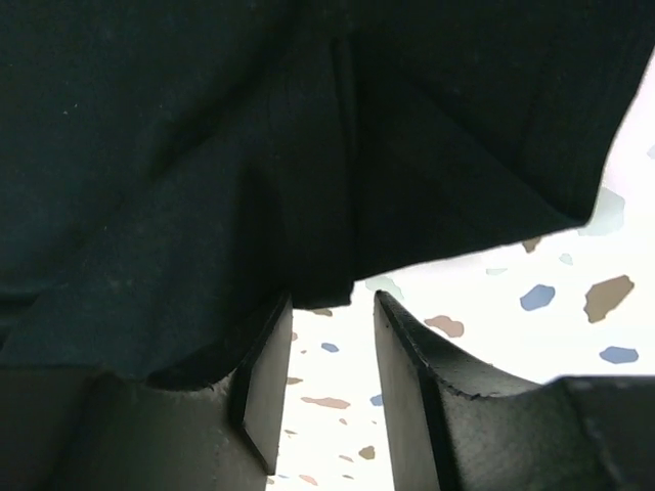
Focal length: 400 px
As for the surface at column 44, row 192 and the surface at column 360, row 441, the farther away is the surface at column 360, row 441.
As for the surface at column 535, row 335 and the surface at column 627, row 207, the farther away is the surface at column 535, row 335.
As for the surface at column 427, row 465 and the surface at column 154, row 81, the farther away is the surface at column 154, row 81.
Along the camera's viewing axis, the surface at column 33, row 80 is 14.1cm out.
